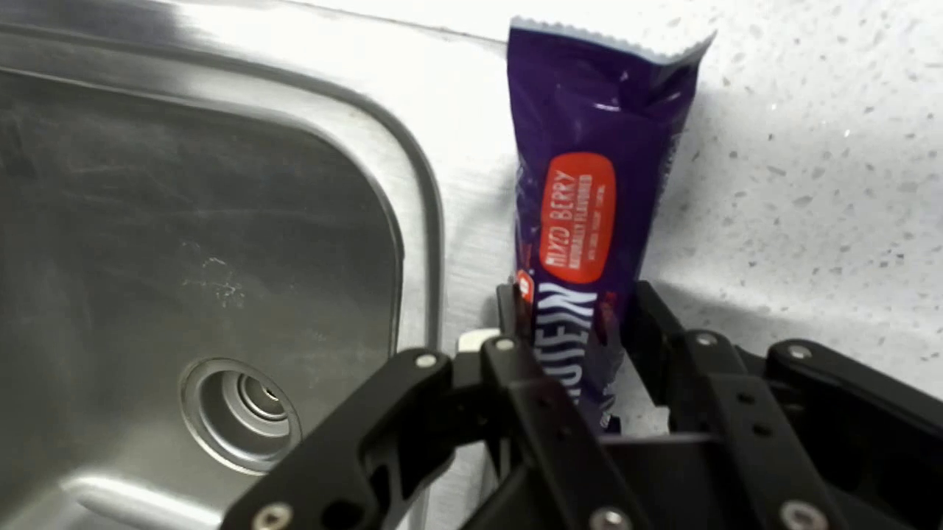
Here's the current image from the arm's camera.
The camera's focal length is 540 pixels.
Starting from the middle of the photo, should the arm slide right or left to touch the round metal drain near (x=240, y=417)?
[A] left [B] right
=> A
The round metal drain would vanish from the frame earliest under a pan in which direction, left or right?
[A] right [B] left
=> A
